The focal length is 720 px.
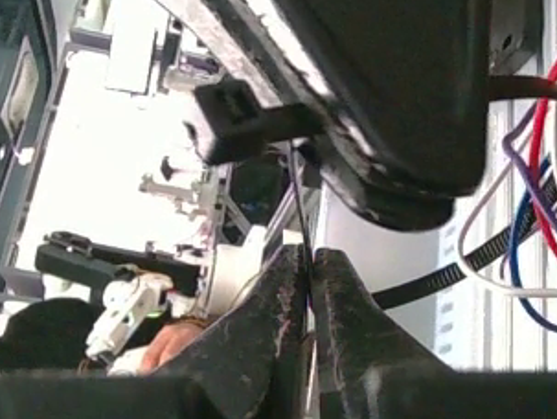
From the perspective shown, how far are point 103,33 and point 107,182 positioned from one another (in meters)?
0.80

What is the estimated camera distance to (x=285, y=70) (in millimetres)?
88

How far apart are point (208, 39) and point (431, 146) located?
0.04 m

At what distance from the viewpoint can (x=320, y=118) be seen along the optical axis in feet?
0.28

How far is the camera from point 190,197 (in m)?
3.35

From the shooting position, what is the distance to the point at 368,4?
0.290 feet

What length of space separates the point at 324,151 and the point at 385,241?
1.524ft

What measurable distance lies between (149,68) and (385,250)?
3285 millimetres

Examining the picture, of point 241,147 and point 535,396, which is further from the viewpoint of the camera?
point 241,147

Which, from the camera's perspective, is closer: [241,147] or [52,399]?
[52,399]

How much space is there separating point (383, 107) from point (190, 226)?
136.21 inches

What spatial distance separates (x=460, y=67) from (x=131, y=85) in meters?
3.69

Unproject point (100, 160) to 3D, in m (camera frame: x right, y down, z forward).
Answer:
(-0.885, -0.247, 3.637)

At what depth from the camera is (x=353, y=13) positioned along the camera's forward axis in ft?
0.29

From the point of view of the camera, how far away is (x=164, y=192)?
11.124 feet

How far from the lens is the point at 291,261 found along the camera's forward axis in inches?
4.98

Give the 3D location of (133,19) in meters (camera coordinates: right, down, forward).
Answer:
(-0.746, -0.983, 3.709)

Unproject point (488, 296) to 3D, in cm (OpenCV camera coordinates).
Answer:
(10.2, 4.2, 34.9)

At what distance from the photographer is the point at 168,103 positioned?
3699 millimetres

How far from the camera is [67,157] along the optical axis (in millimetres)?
3650
